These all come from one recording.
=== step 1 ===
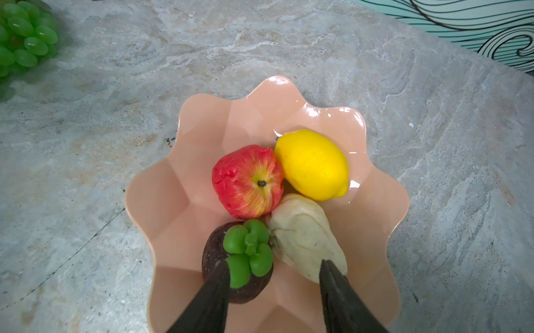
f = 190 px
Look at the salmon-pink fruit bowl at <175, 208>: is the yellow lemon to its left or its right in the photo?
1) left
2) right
2)

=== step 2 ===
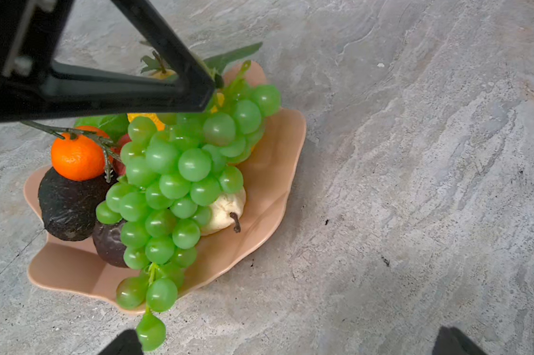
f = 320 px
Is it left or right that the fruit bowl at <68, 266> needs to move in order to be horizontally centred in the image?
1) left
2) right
2)

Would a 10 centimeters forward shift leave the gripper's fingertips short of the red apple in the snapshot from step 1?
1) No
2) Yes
1)

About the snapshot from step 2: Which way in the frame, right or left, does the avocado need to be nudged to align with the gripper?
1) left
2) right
2)

